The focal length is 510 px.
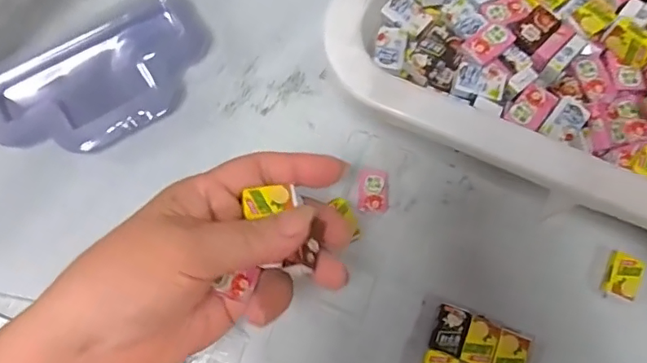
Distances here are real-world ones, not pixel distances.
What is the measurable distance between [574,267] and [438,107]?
0.13 metres

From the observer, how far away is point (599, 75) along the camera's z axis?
0.900ft

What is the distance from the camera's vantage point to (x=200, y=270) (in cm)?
21.2

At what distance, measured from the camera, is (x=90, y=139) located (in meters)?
0.30

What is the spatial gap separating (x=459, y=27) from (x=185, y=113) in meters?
0.17

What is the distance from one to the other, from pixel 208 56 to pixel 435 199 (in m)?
0.17

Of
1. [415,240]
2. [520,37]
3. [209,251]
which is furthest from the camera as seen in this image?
[415,240]

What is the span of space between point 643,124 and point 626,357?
128mm

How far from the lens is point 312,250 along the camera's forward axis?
0.23 metres

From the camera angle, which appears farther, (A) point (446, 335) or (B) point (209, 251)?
(A) point (446, 335)

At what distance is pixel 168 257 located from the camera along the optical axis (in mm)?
205

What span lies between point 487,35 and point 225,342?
220mm

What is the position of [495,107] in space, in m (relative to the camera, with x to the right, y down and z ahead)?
(0.088, -0.038, 0.261)

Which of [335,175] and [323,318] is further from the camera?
[323,318]

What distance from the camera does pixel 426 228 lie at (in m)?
0.30

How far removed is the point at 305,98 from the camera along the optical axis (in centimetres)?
32.8

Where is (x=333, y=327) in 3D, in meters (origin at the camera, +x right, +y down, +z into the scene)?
(0.006, 0.083, 0.289)

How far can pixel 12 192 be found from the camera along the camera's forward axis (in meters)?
0.31

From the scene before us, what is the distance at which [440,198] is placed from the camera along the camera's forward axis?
1.014ft

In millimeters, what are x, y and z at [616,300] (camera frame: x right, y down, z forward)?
(165, 67, 287)

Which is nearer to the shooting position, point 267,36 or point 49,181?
point 49,181

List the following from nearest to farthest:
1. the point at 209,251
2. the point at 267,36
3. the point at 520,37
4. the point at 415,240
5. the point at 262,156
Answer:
1. the point at 209,251
2. the point at 262,156
3. the point at 520,37
4. the point at 415,240
5. the point at 267,36

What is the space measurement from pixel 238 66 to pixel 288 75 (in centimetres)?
3.3
